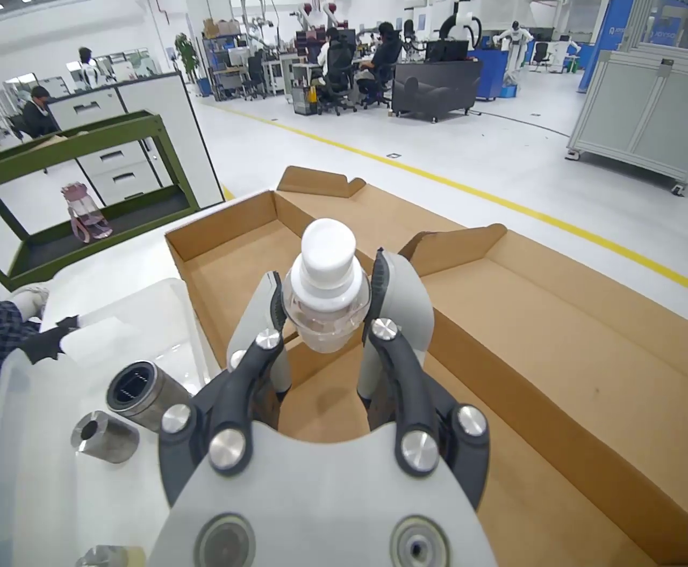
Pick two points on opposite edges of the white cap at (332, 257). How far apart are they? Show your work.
Physical size ≈ 3.2 cm
Opposite edges: (315, 310), (344, 224)
Size in the image = √((344 - 315)² + (310 - 224)²) = 91 px
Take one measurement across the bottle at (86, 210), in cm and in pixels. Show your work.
Physical size ≈ 10.7 cm
Opposite edges: (71, 220), (96, 205)
Size in the image = √((96 - 71)² + (220 - 205)²) = 29 px
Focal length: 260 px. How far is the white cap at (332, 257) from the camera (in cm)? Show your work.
Distance from the camera = focal length × physical size / size in the image = 260 × 3.2 / 91 = 9.1 cm
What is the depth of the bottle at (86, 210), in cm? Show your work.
Distance from the camera = focal length × physical size / size in the image = 260 × 10.7 / 29 = 95.9 cm
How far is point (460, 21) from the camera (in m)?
2.647
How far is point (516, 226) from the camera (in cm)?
143.4
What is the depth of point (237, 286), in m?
0.417
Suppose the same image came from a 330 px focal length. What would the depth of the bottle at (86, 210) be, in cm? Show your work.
Distance from the camera = focal length × physical size / size in the image = 330 × 10.7 / 29 = 121.8 cm
